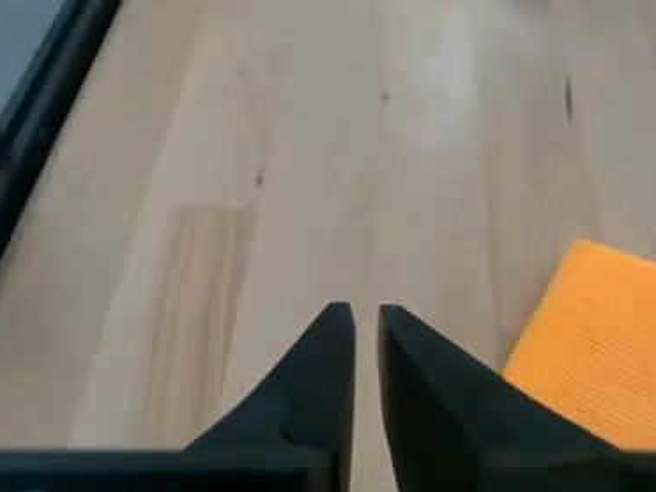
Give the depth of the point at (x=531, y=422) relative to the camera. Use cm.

6.1 cm.

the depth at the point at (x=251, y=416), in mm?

62 mm.

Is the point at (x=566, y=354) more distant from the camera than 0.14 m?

Yes.

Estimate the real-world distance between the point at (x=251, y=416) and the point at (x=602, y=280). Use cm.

18.4 cm.

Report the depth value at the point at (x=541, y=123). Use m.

0.253 m.

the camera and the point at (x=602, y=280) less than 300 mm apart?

Yes.

